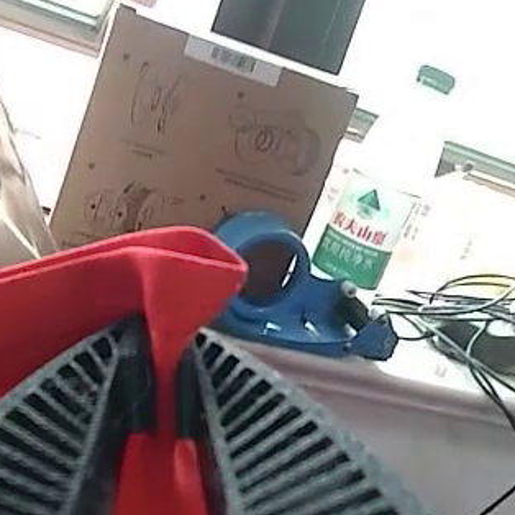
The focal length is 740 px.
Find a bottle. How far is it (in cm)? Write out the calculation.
Position in the image: (373, 212)
Endpoints: (357, 159), (423, 192)
Span in pixels = sqrt((423 - 357)^2 + (192 - 159)^2) = 74 px
Physical span: about 5.7 cm
Distance from the camera = focal length * physical span / span in pixels = 740 * 5.7 / 74 = 57.0 cm
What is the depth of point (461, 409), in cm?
55.4
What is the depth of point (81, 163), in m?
0.50
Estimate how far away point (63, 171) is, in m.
0.51
